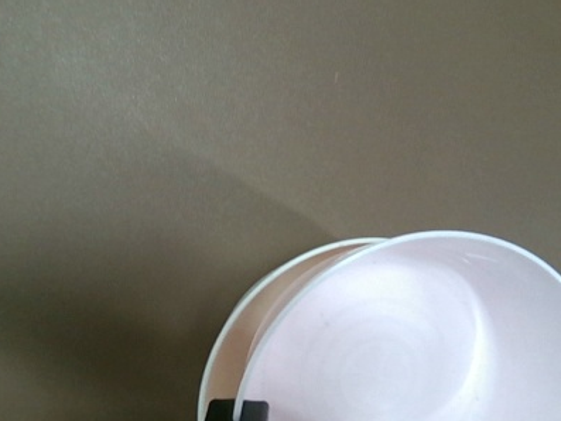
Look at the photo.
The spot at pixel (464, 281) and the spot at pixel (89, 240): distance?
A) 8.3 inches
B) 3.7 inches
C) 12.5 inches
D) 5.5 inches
D
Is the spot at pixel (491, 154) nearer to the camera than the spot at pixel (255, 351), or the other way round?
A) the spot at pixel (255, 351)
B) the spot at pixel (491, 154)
A
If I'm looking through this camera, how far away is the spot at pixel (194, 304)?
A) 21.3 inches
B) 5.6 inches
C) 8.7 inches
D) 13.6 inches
C
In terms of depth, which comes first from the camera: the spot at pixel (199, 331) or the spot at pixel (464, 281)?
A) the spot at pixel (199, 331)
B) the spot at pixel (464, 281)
B
